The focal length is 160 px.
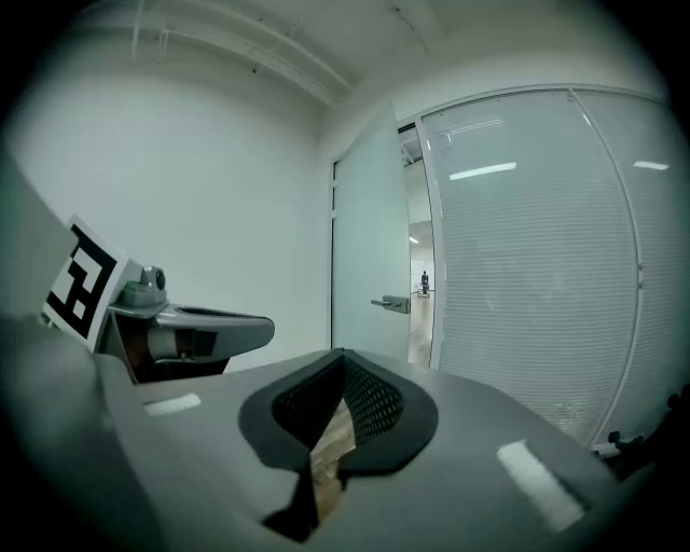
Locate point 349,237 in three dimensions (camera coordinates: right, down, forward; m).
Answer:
(0.030, -0.289, 1.287)

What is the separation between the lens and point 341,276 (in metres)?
1.338

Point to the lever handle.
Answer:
(390, 306)

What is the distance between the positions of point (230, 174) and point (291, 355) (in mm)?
1569

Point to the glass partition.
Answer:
(529, 268)

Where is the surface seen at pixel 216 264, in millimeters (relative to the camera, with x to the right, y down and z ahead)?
(-907, -63, 960)

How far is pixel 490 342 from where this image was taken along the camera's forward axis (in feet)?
2.048

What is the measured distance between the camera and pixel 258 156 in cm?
113.5

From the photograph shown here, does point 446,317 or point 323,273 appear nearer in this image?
point 446,317

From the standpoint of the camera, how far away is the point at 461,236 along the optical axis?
0.750 m

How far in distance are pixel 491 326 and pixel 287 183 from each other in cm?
179.1

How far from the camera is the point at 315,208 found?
1.513 m

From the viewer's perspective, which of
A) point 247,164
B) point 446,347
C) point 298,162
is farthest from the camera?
point 298,162

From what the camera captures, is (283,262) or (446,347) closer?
(446,347)

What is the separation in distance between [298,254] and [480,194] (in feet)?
4.419

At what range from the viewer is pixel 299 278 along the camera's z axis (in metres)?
1.354

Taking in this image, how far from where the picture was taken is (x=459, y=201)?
2.464 feet

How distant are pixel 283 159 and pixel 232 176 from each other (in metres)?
0.517

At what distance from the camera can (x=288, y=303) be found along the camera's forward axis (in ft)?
4.225
